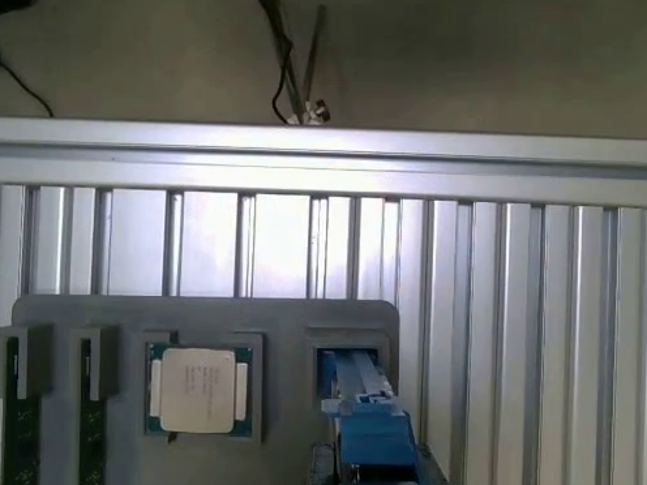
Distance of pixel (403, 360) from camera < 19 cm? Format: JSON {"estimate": false}
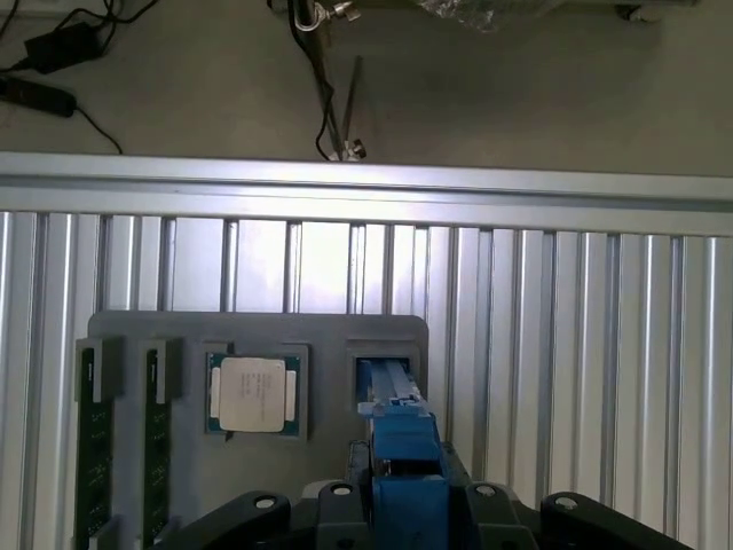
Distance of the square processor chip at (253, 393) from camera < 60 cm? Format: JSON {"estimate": true}
